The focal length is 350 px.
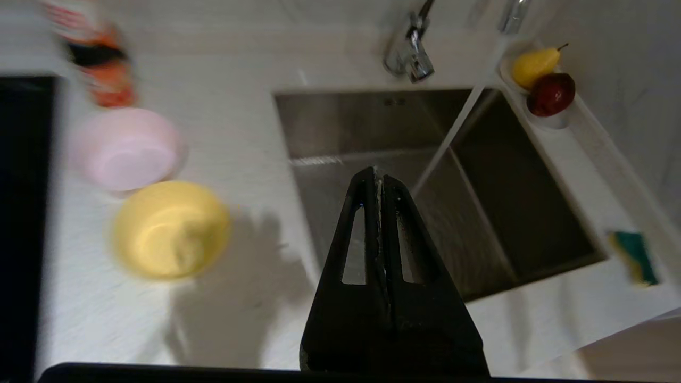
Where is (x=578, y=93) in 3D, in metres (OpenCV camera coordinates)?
(0.498, -0.217, 0.724)

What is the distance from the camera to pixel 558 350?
46.8 centimetres

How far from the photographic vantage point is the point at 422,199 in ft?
2.71

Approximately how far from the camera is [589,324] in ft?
1.64

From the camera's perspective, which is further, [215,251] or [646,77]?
[646,77]

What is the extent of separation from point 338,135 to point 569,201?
0.46m

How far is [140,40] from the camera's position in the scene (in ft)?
1.74

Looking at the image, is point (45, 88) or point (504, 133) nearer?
point (45, 88)

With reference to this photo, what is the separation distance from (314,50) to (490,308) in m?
0.52

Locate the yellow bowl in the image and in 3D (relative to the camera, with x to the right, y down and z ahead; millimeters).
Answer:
[168,229], at (-211, 40, 420)

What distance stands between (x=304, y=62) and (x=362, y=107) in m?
0.14

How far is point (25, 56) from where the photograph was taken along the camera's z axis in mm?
481

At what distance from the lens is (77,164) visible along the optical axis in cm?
42.9

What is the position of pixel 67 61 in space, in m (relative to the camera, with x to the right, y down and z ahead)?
(-0.397, -0.195, 0.495)

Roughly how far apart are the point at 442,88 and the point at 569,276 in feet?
1.36

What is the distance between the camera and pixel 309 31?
2.001 feet

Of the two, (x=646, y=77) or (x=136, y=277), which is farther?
(x=646, y=77)

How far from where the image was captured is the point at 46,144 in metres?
0.43
